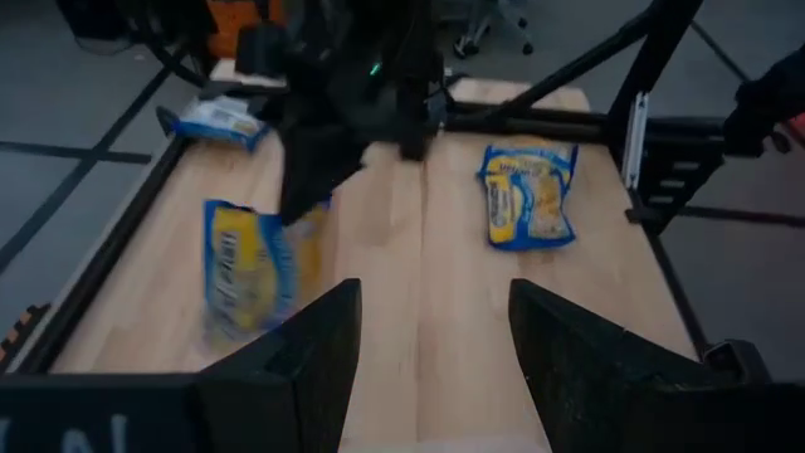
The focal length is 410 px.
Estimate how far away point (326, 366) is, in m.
0.072
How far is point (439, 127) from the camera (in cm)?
72.0
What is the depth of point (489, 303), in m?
0.512
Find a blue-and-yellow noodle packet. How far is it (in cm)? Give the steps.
Location: (523, 174)
Edges: (487, 195), (565, 195)
Size in the image = 565 - 487 = 78 px
Physical size ≈ 11.5 cm
Distance = focal length × physical size / size in the image = 410 × 11.5 / 78 = 60.4 cm
